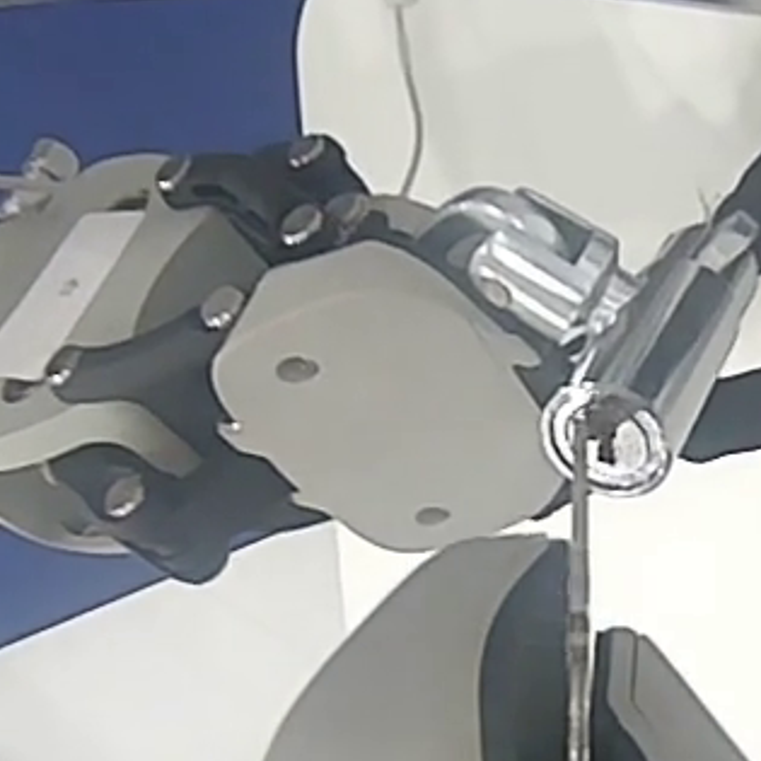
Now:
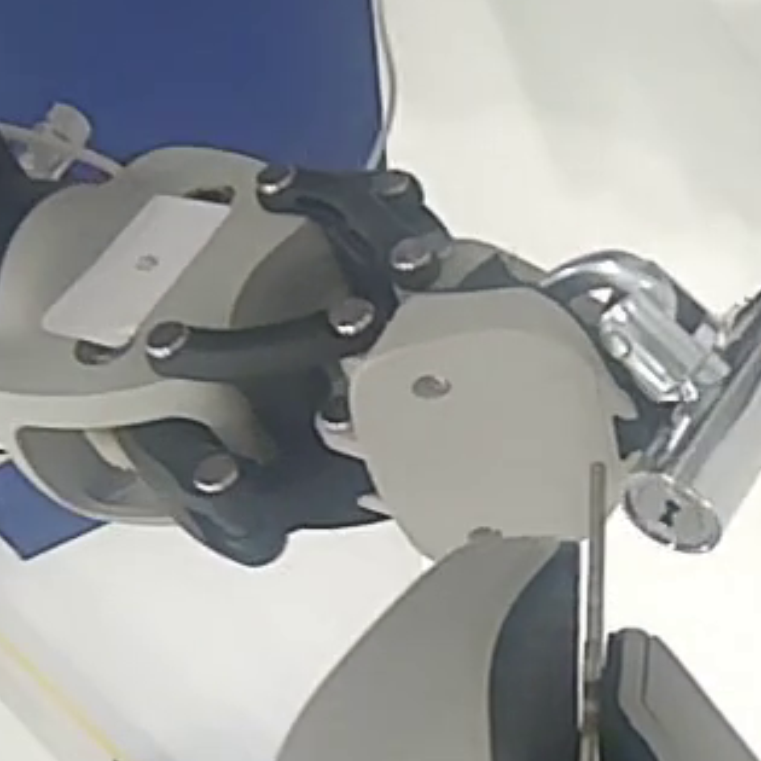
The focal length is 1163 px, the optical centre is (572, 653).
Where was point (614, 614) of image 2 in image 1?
hidden
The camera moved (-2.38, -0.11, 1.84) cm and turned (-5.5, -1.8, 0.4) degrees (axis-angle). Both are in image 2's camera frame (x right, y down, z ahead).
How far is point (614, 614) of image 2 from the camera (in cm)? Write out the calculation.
Same point in image 1: hidden, so can't triangulate
Depth ≈ 63.6 cm
